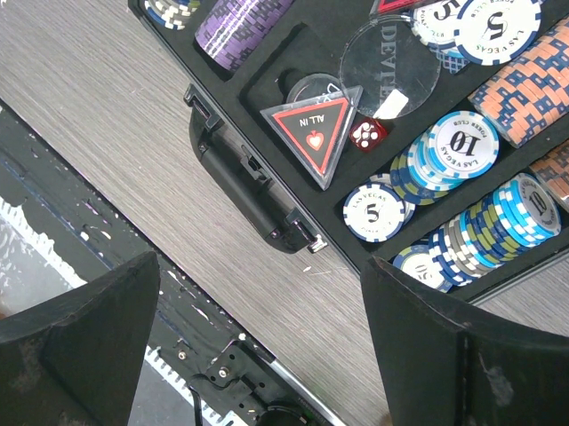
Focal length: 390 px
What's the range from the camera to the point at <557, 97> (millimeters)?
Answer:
197
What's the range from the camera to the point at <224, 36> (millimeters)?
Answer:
249
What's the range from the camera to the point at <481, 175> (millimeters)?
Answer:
229
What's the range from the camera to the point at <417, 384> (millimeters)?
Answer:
97
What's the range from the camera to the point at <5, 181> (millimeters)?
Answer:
450
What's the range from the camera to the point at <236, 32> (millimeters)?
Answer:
248
